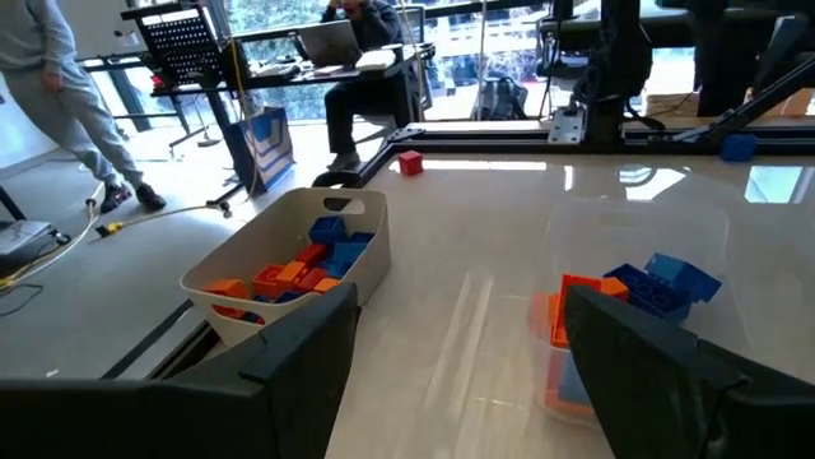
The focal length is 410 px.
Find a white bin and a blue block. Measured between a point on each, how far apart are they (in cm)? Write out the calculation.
White bin: at (268, 242), depth ≈ 47.1 cm
Blue block: at (675, 272), depth ≈ 33.1 cm
Difference in the image plane ≈ 37.9 cm
Depth difference = 47.1 - 33.1 = 14.0 cm
Total distance = √(difference in the image plane² + depth difference²) = √(37.9² + 14.0²) = 40.4 cm
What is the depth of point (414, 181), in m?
0.664
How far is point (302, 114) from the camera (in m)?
3.535
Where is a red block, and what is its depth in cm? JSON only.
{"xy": [411, 167], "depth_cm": 68.3}
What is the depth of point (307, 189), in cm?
49.9
